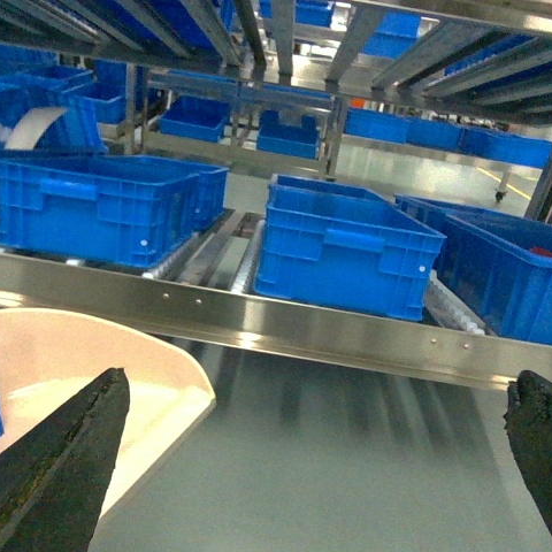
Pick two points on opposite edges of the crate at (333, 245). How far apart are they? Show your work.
True span: about 29.0 cm
Endpoints: (265, 233), (431, 263)
Span in pixels = sqrt((431 - 265)^2 + (263 - 233)^2) = 169 px
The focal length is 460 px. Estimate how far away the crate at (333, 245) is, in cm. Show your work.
Depth = focal length * true span / span in pixels = 460 * 29.0 / 169 = 78.9 cm
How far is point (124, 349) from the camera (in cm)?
32.9
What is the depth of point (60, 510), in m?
0.07
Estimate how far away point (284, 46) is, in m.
1.05
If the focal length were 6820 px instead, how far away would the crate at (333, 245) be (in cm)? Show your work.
Depth = focal length * true span / span in pixels = 6820 * 29.0 / 169 = 1170.3 cm
